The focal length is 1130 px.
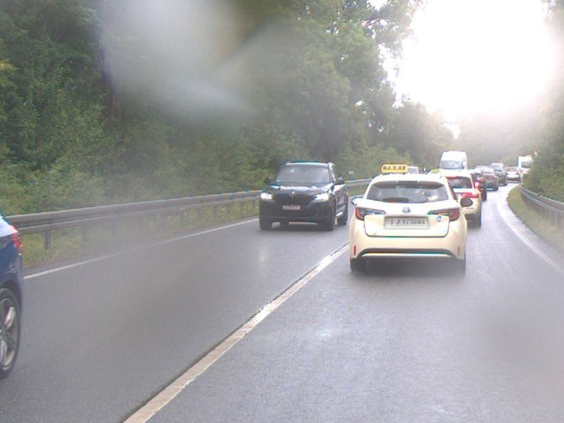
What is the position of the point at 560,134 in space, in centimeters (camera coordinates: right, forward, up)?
(1394, 5562, 367)

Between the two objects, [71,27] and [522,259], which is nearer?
[522,259]

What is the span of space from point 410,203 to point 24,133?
15.5 metres

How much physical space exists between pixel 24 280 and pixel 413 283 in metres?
7.85

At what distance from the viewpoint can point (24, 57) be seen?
30.6 m

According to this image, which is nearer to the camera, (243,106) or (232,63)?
(232,63)

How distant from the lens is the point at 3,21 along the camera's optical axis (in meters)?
29.3

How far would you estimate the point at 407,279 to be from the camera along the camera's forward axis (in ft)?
52.4

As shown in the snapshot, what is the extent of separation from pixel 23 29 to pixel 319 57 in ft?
119

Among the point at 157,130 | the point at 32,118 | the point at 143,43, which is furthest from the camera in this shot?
the point at 157,130

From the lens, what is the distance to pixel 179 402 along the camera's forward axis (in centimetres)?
762

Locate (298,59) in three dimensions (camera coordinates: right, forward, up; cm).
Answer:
(90, 6240, 791)

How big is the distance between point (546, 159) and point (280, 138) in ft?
45.6

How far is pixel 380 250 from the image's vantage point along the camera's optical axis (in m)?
16.0

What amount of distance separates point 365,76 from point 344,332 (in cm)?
6329

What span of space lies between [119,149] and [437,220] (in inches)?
977

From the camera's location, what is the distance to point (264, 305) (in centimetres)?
1312

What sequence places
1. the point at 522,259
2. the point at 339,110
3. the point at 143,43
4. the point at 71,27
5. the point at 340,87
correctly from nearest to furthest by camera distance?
the point at 522,259
the point at 71,27
the point at 143,43
the point at 340,87
the point at 339,110

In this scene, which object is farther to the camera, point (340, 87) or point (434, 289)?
point (340, 87)

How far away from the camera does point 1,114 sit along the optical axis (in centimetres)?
2889

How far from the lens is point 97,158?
30.4 m

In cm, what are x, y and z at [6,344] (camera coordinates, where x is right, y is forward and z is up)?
(-195, 854, -91)

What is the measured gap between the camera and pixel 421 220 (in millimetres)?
15933
